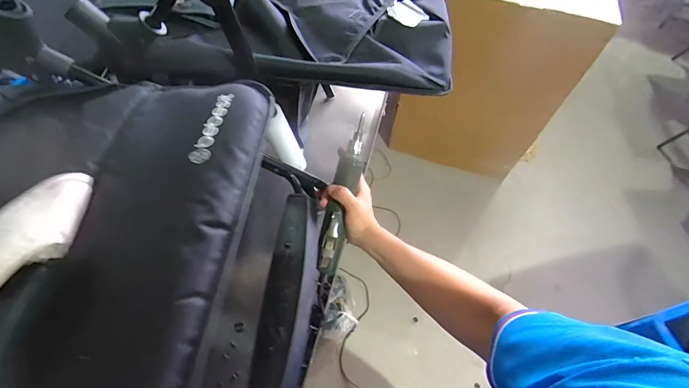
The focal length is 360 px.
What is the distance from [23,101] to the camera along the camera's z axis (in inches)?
16.77

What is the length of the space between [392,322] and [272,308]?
3.715 ft

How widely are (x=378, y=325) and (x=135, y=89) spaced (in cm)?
133.3

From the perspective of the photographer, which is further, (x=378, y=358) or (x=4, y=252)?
(x=378, y=358)

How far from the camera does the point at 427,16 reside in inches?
25.69

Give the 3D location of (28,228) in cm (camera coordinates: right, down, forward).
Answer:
(-22.9, 2.5, 25.9)

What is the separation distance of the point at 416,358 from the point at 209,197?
4.445 feet

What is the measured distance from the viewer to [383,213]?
5.617 feet

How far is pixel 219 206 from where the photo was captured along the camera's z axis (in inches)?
11.30

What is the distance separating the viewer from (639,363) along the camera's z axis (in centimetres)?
21.2

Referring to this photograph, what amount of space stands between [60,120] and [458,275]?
51.0cm

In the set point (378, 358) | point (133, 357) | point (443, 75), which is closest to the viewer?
point (133, 357)

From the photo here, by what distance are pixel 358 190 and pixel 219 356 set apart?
42.9cm

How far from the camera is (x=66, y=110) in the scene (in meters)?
0.40

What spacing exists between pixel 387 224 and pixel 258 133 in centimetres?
142.4

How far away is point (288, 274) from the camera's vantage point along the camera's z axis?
18.38 inches

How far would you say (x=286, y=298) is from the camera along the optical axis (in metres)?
0.45

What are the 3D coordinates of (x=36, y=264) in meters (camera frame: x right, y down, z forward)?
(-0.252, 0.057, 0.292)

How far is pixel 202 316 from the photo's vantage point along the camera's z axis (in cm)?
24.6

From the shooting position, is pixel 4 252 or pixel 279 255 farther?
pixel 279 255

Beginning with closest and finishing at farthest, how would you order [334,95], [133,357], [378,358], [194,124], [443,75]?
[133,357] → [194,124] → [443,75] → [334,95] → [378,358]

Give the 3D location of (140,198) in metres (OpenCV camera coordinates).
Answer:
(-0.173, 0.004, 0.303)

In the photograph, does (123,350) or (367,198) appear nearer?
(123,350)
